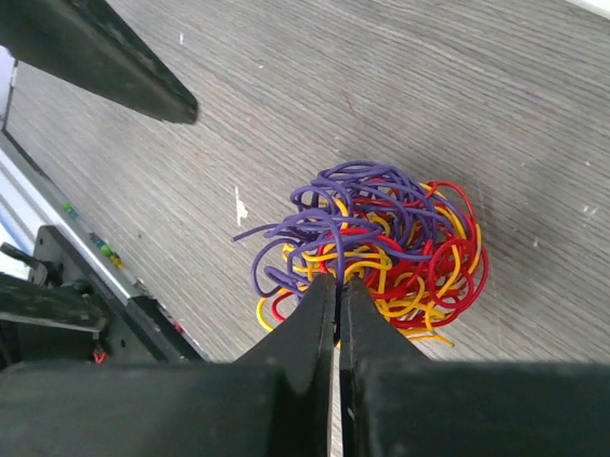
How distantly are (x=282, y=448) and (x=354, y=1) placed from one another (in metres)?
0.226

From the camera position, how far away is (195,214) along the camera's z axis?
0.311 meters

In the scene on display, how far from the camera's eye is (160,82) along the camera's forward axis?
0.137 meters

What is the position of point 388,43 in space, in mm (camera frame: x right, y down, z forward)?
(39, -86, 216)

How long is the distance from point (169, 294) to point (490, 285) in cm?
22.3

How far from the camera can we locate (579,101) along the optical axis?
16.7 centimetres

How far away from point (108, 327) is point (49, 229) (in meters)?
0.119

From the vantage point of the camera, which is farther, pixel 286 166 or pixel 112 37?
pixel 286 166

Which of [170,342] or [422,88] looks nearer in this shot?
[422,88]

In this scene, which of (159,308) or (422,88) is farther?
(159,308)

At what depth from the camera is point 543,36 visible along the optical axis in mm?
173

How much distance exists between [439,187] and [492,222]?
0.028 m

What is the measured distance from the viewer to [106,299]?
367mm

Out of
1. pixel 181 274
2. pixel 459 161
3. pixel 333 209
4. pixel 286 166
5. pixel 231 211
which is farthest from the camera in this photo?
pixel 181 274

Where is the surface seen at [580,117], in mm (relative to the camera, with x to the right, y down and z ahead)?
(103, -42, 167)

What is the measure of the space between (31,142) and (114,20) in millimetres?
381

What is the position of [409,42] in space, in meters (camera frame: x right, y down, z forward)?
(0.047, -0.085, 0.209)

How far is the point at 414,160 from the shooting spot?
0.211m

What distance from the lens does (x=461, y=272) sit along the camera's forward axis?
0.166 meters

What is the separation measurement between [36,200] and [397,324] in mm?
401

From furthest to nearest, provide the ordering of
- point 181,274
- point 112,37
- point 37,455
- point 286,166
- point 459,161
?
point 181,274 → point 286,166 → point 459,161 → point 112,37 → point 37,455

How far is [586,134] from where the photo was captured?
166 millimetres

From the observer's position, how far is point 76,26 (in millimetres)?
122
